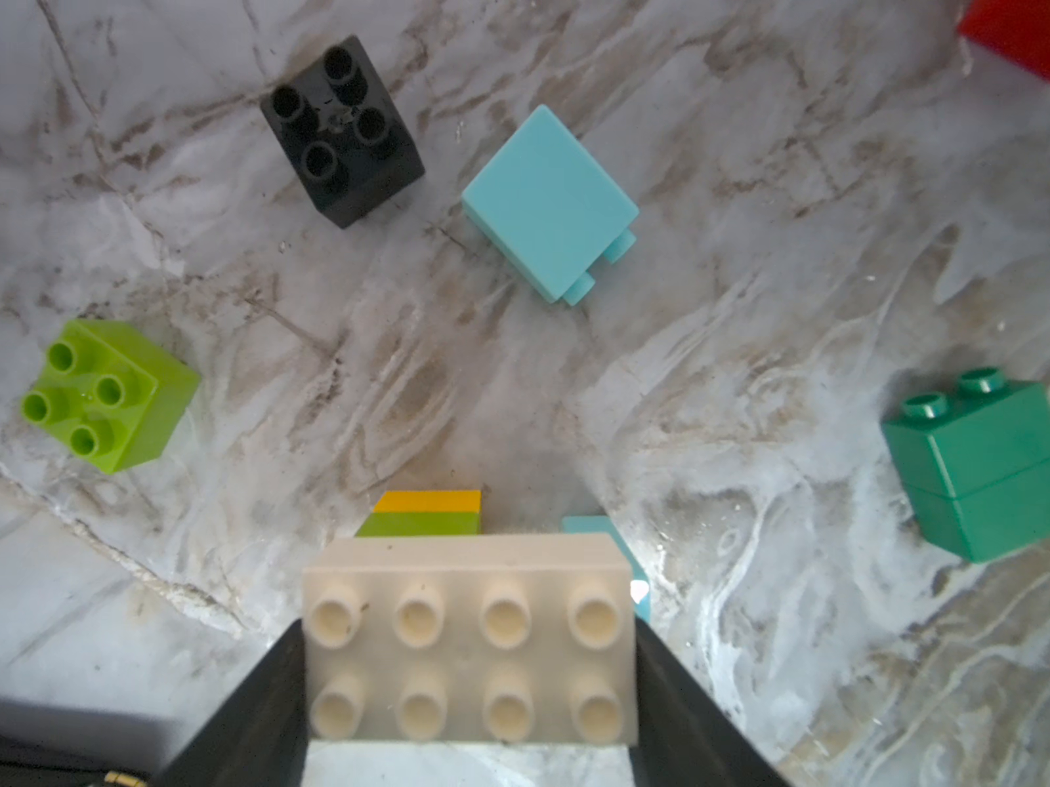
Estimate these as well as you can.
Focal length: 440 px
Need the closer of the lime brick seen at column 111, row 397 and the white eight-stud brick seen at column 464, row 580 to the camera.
The white eight-stud brick
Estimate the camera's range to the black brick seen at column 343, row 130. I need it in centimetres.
11.9cm
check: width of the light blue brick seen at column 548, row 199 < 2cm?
No
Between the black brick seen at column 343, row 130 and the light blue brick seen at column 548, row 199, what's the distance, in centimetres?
5.8cm
